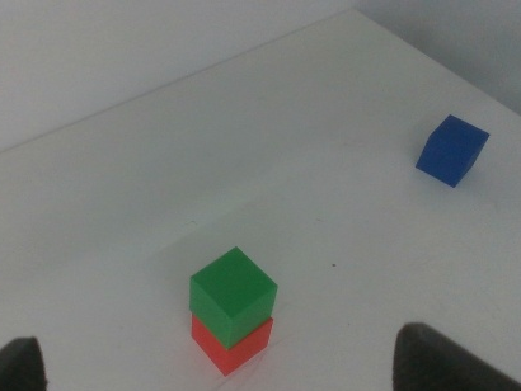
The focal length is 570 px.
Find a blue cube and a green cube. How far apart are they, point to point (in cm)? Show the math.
Blue cube: at (455, 141), depth ≈ 62.9 cm
Green cube: at (233, 290), depth ≈ 44.7 cm
Difference across the image ≈ 28.8 cm
Depth difference = 62.9 - 44.7 = 18.2 cm
Straight-line distance = √(difference across the image² + depth difference²) = √(28.8² + 18.2²) = 34.1 cm
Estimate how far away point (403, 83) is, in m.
0.82
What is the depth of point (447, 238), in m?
0.62
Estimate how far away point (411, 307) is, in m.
0.56
